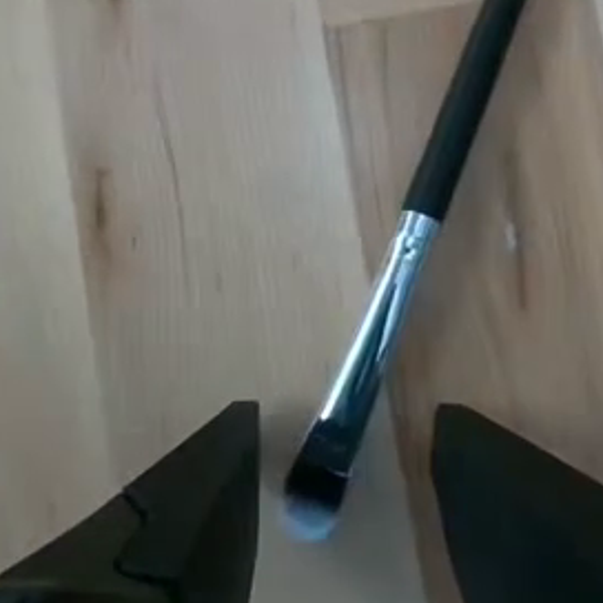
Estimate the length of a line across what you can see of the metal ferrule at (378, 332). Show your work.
Actual size ≈ 3.4 cm
Edge pixels: (337, 432), (427, 215)
Size in the image = √((427 - 337)² + (432 - 215)²) = 235 px
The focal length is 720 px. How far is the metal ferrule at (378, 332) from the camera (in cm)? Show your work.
Depth = focal length · actual size / size in the image = 720 · 3.4 / 235 = 10.4 cm
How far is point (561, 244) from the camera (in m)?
0.107
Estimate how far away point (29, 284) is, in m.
0.110
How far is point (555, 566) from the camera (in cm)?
7.0
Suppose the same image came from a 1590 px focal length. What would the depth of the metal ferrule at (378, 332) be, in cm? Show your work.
Depth = focal length · actual size / size in the image = 1590 · 3.4 / 235 = 23.0 cm
